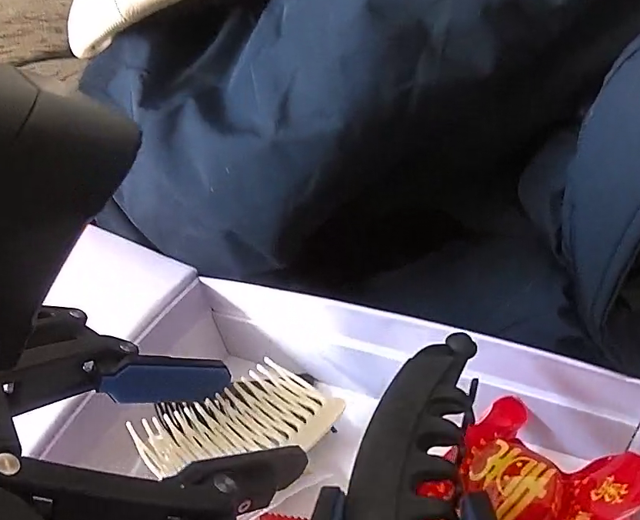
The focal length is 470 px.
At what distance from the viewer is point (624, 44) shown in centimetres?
14.0

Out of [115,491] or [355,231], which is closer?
[115,491]

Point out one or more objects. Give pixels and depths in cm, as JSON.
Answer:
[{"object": "box", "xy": [567, 373], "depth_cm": 14.5}, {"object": "comb", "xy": [244, 419], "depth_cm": 18.7}, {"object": "dark blue jacket", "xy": [405, 77], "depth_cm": 14.9}]

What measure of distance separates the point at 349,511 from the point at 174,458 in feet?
0.35

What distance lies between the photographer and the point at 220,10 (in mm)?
226

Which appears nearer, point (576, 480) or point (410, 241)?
point (576, 480)

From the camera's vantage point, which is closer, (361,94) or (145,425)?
(361,94)

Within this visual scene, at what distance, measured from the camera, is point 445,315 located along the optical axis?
0.19 meters

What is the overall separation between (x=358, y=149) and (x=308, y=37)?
49mm

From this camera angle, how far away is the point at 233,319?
0.760 feet

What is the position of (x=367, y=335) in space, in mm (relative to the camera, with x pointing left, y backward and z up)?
(-19, -191, -31)

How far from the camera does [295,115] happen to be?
159 millimetres

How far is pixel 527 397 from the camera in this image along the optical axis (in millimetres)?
159

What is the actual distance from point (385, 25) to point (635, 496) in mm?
165

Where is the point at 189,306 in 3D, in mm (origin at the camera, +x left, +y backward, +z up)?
(64, -226, -20)

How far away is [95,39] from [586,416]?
301 mm

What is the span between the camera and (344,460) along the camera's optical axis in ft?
0.62

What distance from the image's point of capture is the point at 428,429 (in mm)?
111
